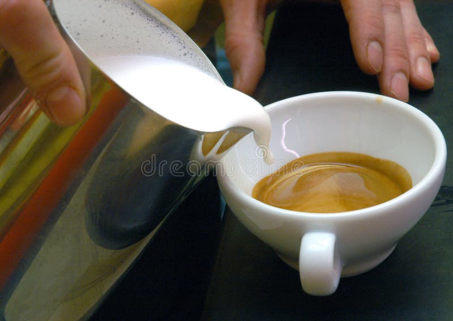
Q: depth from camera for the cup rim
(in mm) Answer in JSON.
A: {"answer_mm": 338}
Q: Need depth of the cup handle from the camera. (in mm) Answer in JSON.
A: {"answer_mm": 329}
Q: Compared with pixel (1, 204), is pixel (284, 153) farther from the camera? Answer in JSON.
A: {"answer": true}
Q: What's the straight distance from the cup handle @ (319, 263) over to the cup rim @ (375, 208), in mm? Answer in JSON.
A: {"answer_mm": 33}
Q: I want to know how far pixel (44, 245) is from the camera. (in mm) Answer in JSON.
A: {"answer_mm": 323}
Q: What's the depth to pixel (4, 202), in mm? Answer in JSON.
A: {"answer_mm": 316}
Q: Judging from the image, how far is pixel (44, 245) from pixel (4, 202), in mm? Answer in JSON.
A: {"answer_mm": 23}
